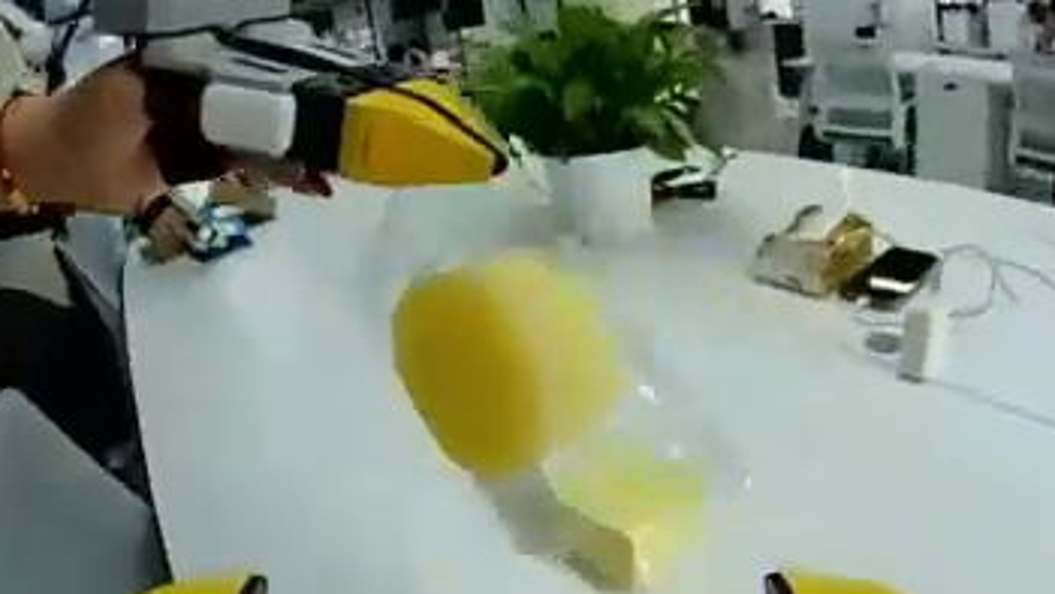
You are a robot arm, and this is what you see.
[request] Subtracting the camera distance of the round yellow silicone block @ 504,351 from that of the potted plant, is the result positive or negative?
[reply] positive
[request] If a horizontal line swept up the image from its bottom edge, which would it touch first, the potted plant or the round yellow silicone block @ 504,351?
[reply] the round yellow silicone block
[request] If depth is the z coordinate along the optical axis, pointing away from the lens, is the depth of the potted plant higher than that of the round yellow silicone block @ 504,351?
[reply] yes
